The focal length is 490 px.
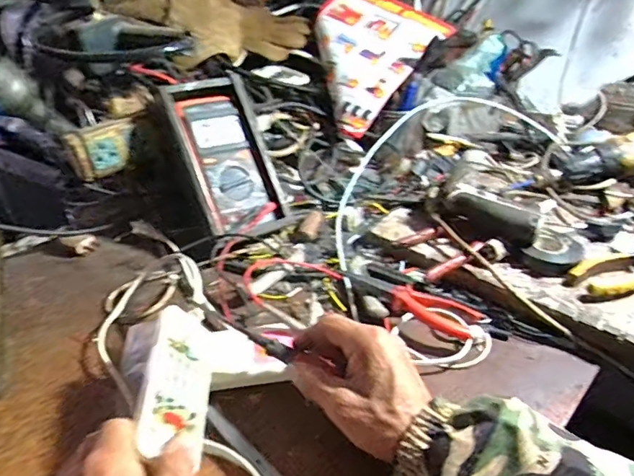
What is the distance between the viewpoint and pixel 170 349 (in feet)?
1.298

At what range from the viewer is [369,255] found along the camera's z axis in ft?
1.949

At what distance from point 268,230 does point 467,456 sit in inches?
15.00

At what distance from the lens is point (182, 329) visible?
1.363 ft

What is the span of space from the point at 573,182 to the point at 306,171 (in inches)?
15.43

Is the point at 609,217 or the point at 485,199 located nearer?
the point at 485,199

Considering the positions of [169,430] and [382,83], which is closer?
[169,430]

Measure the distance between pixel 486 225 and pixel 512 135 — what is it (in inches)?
12.01

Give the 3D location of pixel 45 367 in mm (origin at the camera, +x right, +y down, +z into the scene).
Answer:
(-245, 117, 451)

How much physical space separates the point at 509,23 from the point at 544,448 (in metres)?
0.958

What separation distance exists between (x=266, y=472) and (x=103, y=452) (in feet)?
0.411

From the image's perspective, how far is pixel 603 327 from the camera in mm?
460

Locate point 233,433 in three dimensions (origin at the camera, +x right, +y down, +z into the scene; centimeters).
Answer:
(-6.6, 15.4, 38.9)

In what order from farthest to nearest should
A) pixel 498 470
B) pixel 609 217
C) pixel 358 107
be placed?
1. pixel 358 107
2. pixel 609 217
3. pixel 498 470

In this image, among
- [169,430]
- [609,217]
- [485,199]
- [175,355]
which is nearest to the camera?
[169,430]

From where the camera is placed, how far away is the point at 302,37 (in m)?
0.816

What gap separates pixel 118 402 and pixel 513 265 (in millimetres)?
413

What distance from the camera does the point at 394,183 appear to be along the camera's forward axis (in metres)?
0.738

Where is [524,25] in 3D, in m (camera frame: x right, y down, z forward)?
(0.430, -0.439, 0.996)

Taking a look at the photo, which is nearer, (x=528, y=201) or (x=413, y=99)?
(x=528, y=201)

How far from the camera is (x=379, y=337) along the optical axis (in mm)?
357

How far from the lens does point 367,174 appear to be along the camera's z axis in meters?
0.743

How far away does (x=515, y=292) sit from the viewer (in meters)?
0.503
